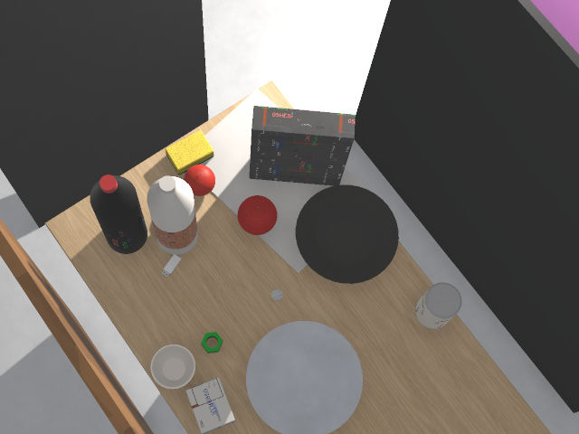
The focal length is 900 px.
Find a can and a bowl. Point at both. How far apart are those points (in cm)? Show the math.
Can: pixel (438, 306), depth ≈ 180.5 cm
Bowl: pixel (173, 366), depth ≈ 184.0 cm
Difference in the image plane ≈ 54.8 cm
Depth difference = 184.0 − 180.5 = 3.5 cm
Straight-line distance = √(difference in the image plane² + depth difference²) = √(54.8² + 3.5²) = 54.9 cm
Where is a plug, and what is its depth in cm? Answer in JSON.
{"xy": [171, 265], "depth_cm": 190.4}
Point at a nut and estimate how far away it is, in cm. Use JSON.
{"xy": [207, 337], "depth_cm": 184.7}
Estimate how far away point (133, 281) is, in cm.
189.6
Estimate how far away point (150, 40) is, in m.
2.208
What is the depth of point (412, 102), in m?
2.365
